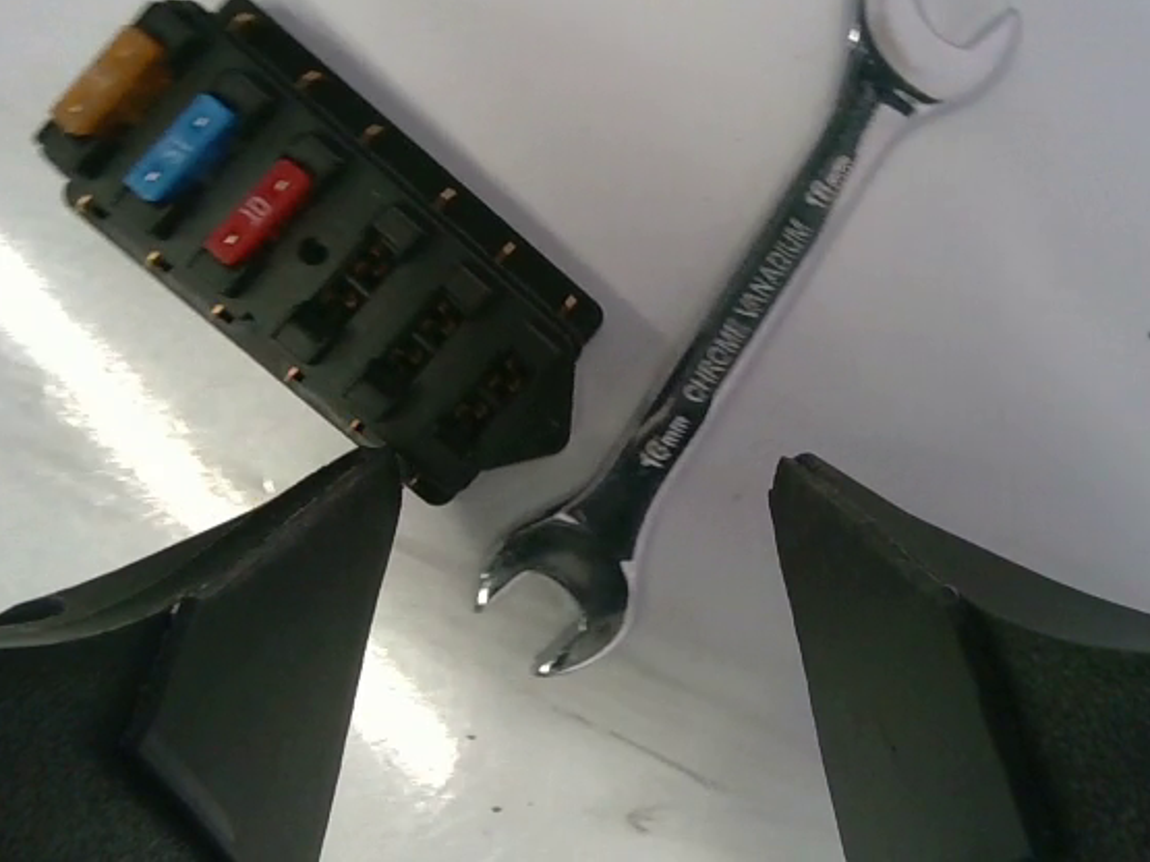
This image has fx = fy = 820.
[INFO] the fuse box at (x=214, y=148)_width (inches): 1.9
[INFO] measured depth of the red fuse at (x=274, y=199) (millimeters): 132
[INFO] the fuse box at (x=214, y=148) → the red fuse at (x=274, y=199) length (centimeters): 1.2
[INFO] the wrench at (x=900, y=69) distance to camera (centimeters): 16.7
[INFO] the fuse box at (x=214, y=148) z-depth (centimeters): 13.0
